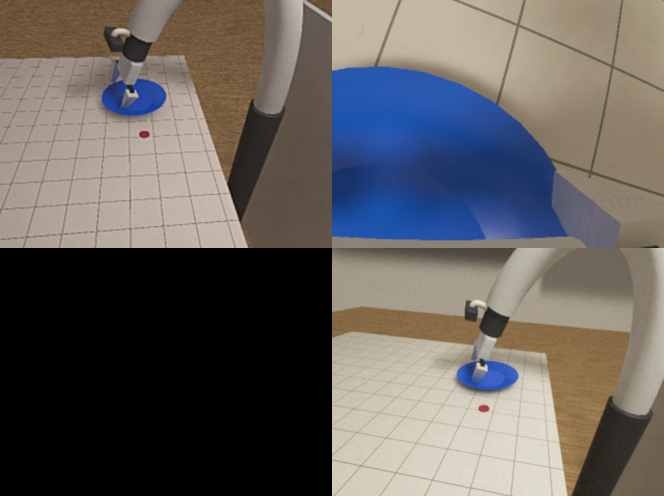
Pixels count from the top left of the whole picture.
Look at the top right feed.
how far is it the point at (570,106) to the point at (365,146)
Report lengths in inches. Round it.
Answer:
4 inches
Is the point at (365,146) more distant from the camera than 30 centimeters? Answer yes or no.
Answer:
No
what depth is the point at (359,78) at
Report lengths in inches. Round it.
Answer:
6 inches
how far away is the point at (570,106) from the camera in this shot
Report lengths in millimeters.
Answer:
203 millimeters
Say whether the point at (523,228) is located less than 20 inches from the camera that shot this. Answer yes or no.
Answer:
Yes
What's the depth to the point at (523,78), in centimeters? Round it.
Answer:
20 centimeters
